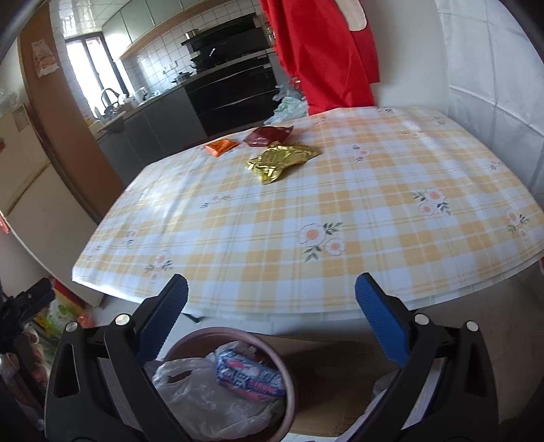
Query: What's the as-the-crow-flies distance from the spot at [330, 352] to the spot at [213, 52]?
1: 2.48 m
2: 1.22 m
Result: 1
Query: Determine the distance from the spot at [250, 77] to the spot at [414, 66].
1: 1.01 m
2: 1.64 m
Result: 2
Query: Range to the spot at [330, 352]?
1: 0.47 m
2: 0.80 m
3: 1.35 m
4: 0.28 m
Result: 1
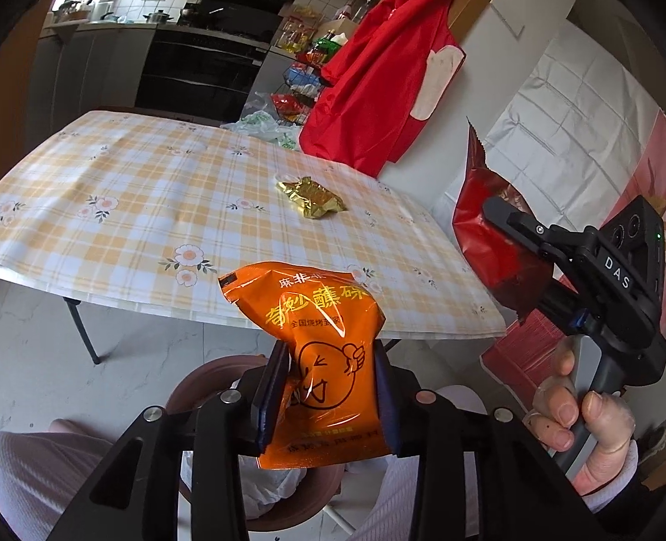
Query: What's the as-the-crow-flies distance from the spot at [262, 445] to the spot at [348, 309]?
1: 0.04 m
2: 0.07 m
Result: 2
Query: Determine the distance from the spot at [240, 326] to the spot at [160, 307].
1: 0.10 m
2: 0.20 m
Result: 1
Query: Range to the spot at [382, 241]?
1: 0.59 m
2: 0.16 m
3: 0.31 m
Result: 1
